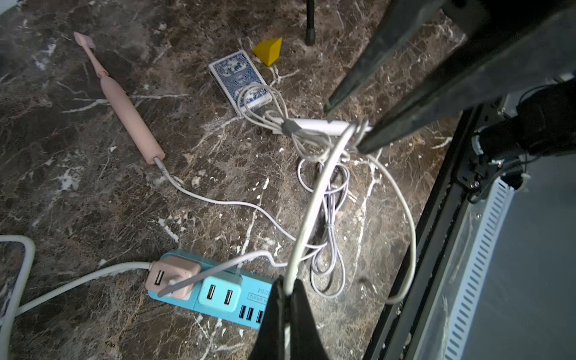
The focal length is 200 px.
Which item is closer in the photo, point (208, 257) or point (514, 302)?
point (208, 257)

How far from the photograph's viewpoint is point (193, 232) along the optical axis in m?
0.280

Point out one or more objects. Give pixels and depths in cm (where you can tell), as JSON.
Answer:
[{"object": "thick white cable", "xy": [314, 199]}, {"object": "pink electric toothbrush", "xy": [124, 106], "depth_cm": 28.3}, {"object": "blue card deck", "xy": [239, 81], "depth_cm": 32.1}, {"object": "pink USB adapter", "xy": [173, 277], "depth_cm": 19.8}, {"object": "yellow wedge", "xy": [268, 51], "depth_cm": 33.5}, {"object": "teal power strip", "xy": [253, 298], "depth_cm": 24.8}]

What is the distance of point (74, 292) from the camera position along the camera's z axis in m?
0.244

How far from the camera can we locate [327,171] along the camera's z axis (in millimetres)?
84

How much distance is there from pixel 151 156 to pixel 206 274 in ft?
0.556

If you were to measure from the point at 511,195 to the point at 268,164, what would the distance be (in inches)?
18.35

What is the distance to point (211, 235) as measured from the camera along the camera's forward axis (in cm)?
28.3

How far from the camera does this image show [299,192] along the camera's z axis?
1.045 ft

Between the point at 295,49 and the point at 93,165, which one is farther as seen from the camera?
the point at 295,49

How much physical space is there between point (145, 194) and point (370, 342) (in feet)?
1.227

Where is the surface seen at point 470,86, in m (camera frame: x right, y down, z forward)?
(0.064, -0.028, 0.069)

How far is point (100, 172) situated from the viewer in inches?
10.89

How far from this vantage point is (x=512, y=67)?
6.3cm

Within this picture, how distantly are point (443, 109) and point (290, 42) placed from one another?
0.370 m

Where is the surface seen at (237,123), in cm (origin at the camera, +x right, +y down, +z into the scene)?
(-7.3, -7.6, 32.6)

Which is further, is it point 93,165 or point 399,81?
point 399,81

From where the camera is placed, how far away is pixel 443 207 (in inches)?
14.12
